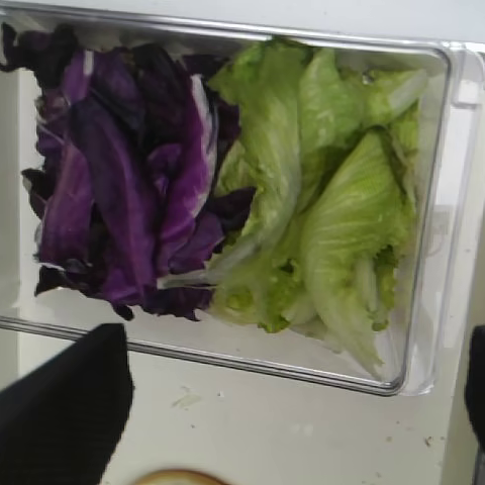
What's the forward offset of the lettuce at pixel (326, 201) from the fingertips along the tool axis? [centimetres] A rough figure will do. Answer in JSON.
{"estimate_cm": 8}
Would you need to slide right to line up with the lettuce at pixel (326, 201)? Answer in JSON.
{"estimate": true}
